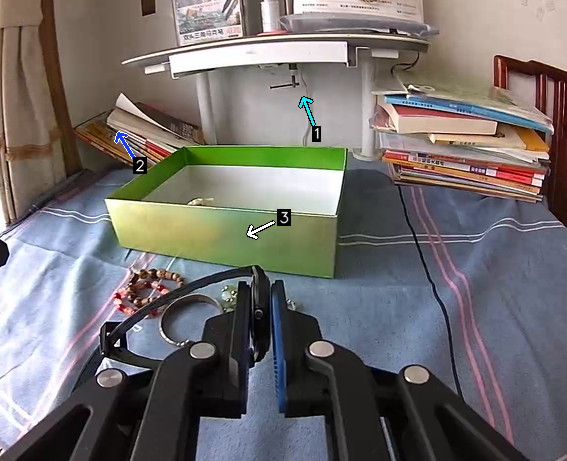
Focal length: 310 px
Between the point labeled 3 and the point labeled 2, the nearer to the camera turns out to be the point labeled 3.
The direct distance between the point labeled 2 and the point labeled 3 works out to 46.9 cm.
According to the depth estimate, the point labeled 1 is 63.8 cm from the camera.
